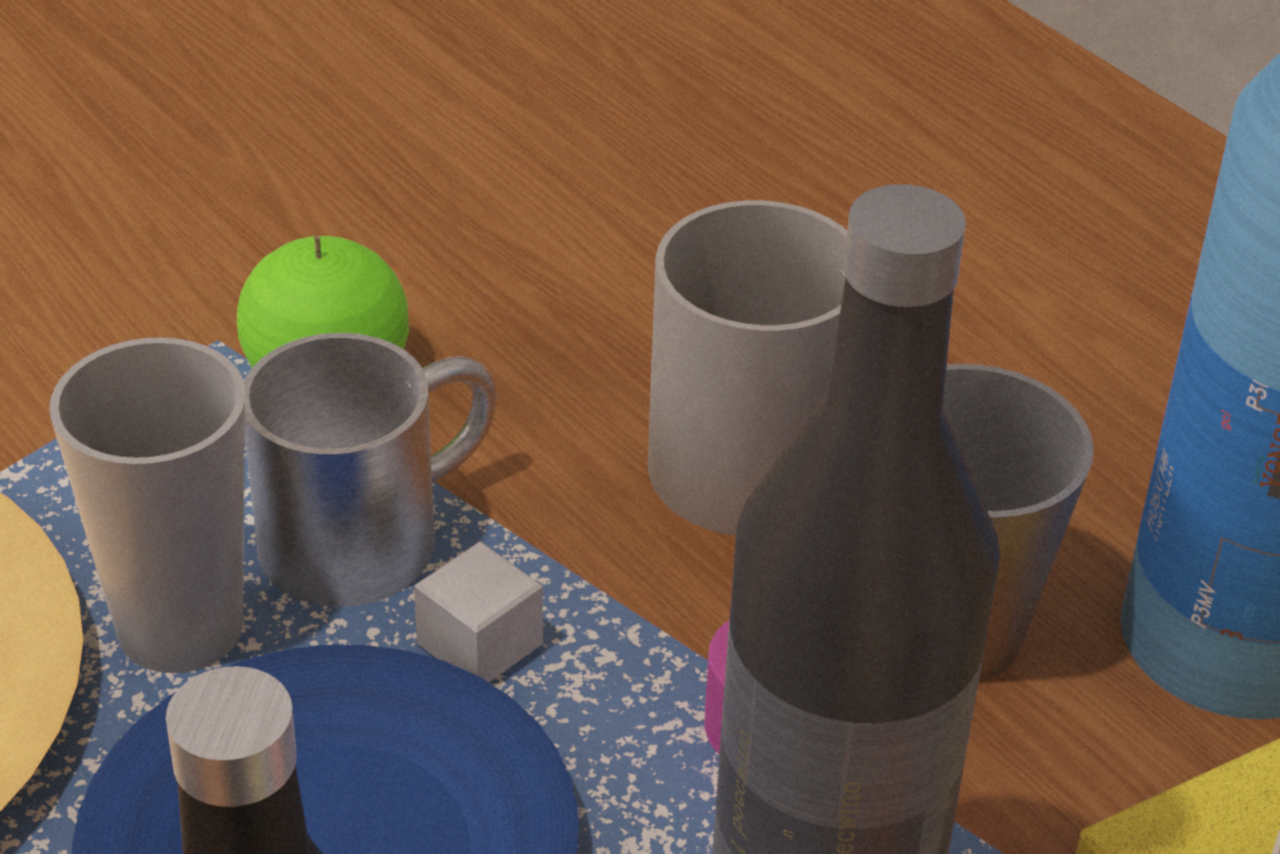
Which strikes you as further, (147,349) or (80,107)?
(80,107)

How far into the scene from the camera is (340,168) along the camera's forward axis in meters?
1.150

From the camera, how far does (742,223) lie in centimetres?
96.4

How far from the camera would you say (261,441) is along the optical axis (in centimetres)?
89.2

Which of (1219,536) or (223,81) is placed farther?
(223,81)

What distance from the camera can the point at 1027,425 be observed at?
0.901m

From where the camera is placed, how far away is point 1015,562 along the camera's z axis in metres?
0.861

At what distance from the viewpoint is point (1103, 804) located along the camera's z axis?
2.858 ft

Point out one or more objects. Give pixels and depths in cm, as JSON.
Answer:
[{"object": "block", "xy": [479, 613], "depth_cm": 88.7}]

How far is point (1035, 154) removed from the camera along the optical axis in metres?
1.174

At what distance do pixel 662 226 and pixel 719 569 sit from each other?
0.225 m

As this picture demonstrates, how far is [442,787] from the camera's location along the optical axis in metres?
0.863

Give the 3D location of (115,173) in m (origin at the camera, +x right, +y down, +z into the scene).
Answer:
(-0.246, -0.119, 1.142)

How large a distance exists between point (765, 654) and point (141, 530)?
0.851 ft

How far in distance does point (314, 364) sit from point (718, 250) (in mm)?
166

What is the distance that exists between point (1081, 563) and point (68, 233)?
1.571 ft

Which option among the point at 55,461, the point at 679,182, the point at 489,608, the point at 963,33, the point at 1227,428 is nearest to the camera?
the point at 1227,428

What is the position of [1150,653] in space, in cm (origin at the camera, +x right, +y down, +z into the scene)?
(19.1, 8.5, 91.2)
